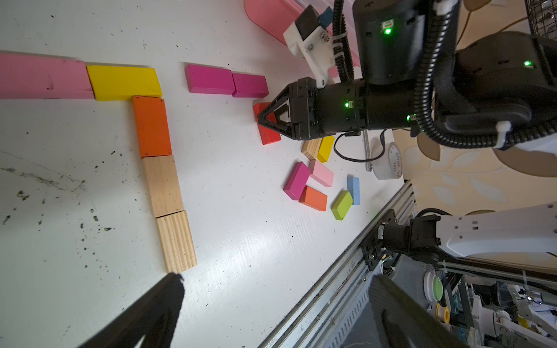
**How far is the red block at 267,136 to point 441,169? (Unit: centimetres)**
Looks like 64.3 centimetres.

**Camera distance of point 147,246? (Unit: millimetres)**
Somewhere near 204 millimetres.

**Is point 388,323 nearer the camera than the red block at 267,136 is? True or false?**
true

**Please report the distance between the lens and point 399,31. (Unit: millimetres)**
Approximately 154 millimetres.

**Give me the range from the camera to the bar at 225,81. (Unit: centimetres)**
Looks like 26.8 centimetres.

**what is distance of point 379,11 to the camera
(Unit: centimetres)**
It's roughly 15.1 centimetres from the lens.

